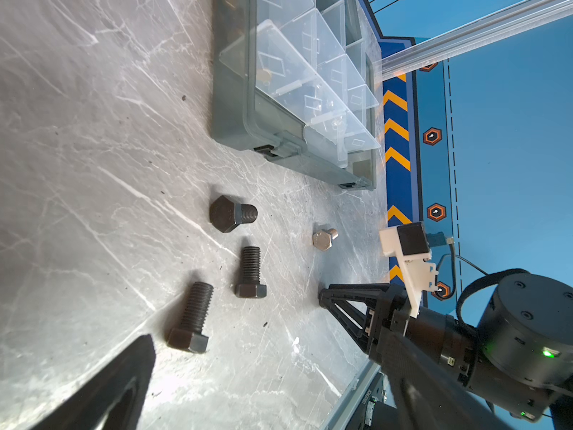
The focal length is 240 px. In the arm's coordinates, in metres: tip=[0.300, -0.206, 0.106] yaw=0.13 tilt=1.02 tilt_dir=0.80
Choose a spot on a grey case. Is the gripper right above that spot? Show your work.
Grey case: at (233, 111)
Where the gripper would land: (149, 307)
Offset right in the picture ≈ 0.035 m
Offset up in the picture ≈ 0.122 m
Picture right, in the arm's axes = (cos(yaw), sin(yaw)) = (cos(0.13), sin(0.13)) = (0.992, 0.130)
Picture up, in the arm's axes = (-sin(yaw), cos(yaw)) = (-0.130, 0.992)
Move = offset right · picture right + offset up · picture up = 0.035 · (0.992, 0.130) + 0.122 · (-0.130, 0.992) = (0.019, 0.126) m
New position = tip + move = (0.300, -0.206) + (0.019, 0.126) = (0.319, -0.080) m
Distance to move = √(0.019² + 0.126²) = 0.127 m
Lined up (within 0.02 m)? 0.127 ≥ 0.02, so no
